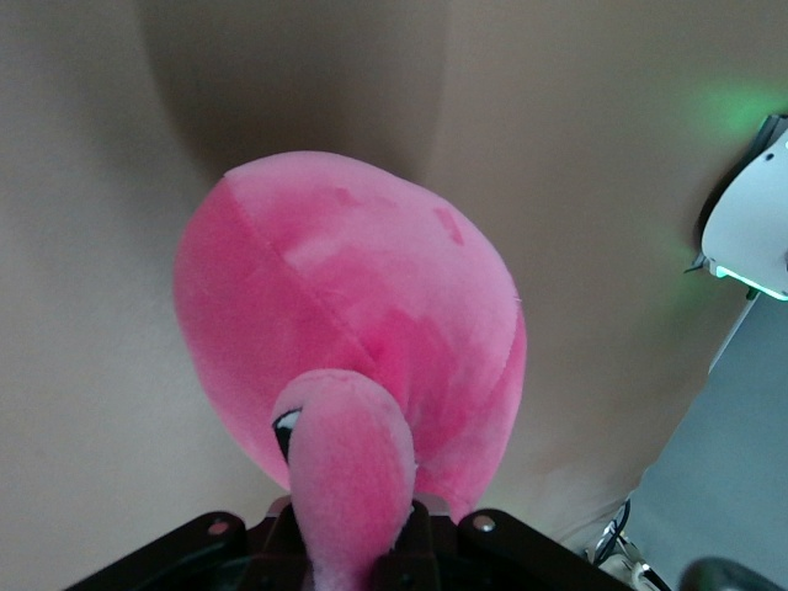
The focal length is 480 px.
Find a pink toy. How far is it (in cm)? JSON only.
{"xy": [357, 357], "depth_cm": 14.2}
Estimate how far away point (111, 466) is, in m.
0.366
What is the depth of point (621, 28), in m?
0.328
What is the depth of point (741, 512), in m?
1.014
